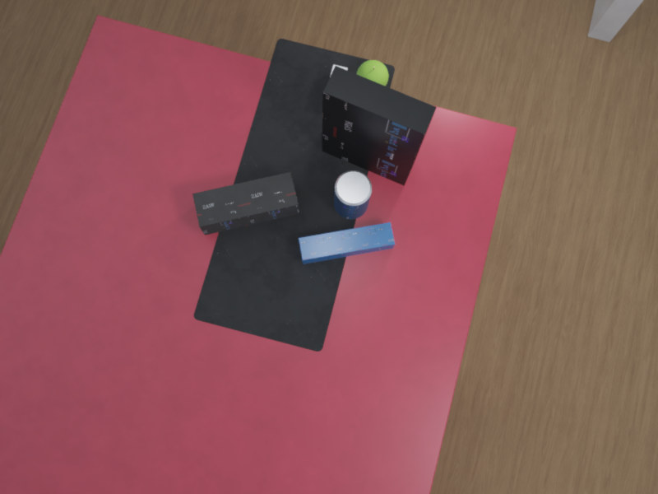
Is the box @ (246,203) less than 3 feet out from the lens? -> no
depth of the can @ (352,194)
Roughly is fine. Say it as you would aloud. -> four feet
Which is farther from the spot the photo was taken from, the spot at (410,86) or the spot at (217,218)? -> the spot at (410,86)
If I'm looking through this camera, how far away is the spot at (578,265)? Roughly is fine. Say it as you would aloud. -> seven feet
